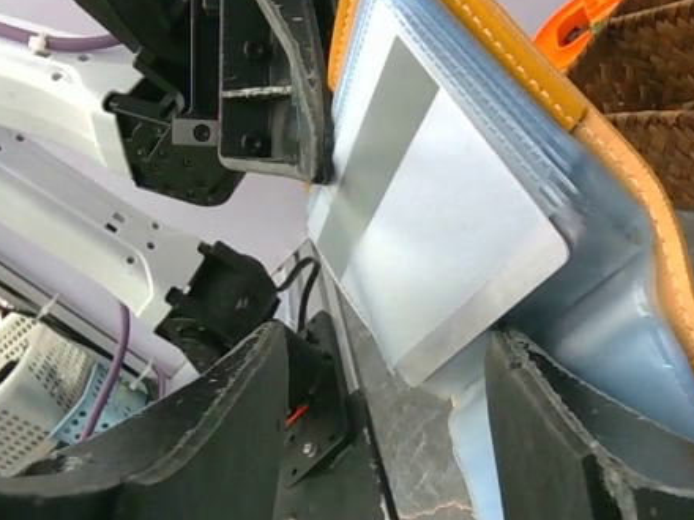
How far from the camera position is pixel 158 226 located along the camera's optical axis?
52.0cm

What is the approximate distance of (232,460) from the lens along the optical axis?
96mm

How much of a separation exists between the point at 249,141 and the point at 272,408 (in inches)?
4.85

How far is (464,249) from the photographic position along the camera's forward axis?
12.6 centimetres

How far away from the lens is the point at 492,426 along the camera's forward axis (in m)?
0.14

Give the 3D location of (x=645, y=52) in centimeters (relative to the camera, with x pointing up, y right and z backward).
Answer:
(13.9, 20.0, -44.1)

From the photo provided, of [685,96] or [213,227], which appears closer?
[685,96]

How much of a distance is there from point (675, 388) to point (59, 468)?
0.298 feet

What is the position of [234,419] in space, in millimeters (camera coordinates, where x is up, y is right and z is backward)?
(-23, -16, -97)

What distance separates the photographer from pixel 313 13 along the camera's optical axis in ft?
0.64

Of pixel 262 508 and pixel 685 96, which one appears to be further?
pixel 685 96

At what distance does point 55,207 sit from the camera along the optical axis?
485 mm

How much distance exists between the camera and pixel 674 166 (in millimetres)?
359

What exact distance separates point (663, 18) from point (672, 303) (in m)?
0.36

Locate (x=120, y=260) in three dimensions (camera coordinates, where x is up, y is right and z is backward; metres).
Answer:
(-0.001, -0.160, -0.497)

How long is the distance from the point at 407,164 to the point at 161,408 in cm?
6.5

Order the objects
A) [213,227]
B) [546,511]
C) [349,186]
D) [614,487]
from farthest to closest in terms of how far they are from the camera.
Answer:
[213,227] > [349,186] > [546,511] > [614,487]

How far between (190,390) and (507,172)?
6.0 cm

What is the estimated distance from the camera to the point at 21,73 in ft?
1.25

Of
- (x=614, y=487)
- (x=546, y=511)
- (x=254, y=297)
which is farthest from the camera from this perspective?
(x=254, y=297)

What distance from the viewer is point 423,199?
13.2 centimetres

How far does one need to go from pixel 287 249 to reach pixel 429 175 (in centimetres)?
75.3

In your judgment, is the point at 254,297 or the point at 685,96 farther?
the point at 254,297
